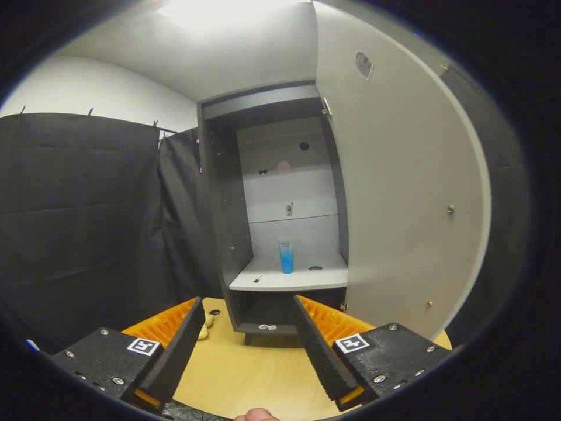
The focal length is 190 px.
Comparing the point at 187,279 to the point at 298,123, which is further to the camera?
the point at 187,279

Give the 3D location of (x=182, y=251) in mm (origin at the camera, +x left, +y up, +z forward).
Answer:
(585, -280, 1017)

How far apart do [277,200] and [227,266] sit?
352 mm

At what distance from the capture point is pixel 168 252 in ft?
3.28

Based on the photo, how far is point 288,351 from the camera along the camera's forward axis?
0.48 m

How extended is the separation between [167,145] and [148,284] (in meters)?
1.06

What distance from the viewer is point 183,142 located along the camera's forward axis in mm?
1106

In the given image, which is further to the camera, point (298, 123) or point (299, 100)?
point (298, 123)

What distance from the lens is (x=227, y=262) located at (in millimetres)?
515

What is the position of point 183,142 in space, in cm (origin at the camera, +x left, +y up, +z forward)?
(64.0, 54.4, 110.5)

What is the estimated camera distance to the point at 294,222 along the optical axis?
73.2cm

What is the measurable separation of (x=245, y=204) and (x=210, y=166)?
282 mm

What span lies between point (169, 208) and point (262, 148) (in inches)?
29.22

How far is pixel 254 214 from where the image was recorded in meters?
0.75

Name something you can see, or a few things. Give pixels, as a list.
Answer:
- person (254, 415)

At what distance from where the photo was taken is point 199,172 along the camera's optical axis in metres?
1.10

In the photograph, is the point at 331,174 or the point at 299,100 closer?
the point at 299,100

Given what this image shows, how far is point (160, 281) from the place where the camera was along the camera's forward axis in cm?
89.8
